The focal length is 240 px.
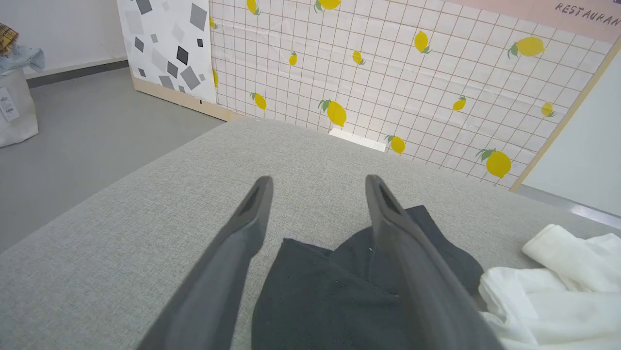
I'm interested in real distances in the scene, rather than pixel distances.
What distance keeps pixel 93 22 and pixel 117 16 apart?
0.453 ft

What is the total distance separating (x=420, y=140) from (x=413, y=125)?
0.064 meters

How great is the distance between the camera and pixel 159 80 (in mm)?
1208

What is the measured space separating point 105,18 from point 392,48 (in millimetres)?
1684

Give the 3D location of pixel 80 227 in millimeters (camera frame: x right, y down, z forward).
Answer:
(-210, 58, 215)

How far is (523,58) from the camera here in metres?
0.656

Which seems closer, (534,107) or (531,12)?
(531,12)

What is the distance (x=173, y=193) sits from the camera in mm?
263

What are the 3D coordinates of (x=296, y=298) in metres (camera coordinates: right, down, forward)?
(-0.008, 0.100, 0.179)

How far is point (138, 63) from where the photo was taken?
1196 millimetres

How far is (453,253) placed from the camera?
23.3 cm

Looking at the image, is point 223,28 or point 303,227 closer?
point 303,227

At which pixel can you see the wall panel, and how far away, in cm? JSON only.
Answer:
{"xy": [413, 87], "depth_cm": 80.6}

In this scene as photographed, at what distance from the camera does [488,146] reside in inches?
31.43

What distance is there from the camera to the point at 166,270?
189 mm

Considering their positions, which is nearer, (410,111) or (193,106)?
(410,111)

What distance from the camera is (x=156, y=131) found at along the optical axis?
1.065 metres

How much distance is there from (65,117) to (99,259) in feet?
4.243
